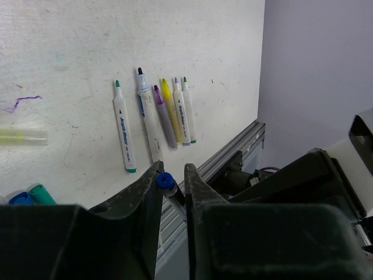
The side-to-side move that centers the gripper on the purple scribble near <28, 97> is 11.9 cm to the left.
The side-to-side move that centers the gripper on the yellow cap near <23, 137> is 12.4 cm to the left.
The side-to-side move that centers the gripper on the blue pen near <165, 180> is 0.3 cm to the left.
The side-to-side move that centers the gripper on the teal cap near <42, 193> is 11.6 cm to the left.
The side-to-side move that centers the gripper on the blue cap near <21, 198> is 12.7 cm to the left.
